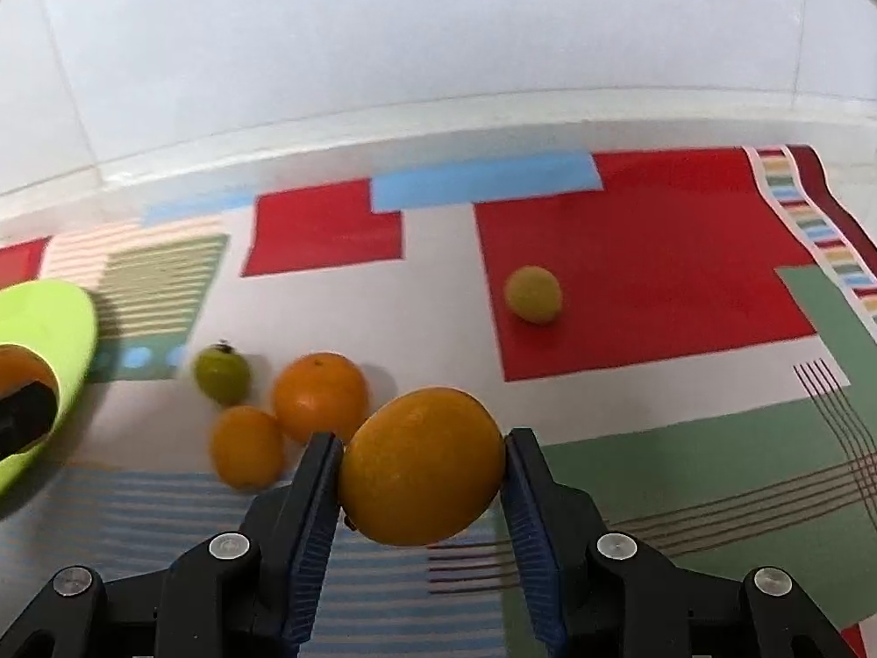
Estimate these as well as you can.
Question: If I poke the green persimmon on its left side, will it slide toward the centre of the photo?
Answer: yes

Question: Which side edge of the frame is the green persimmon farthest from: left or right?
Answer: right

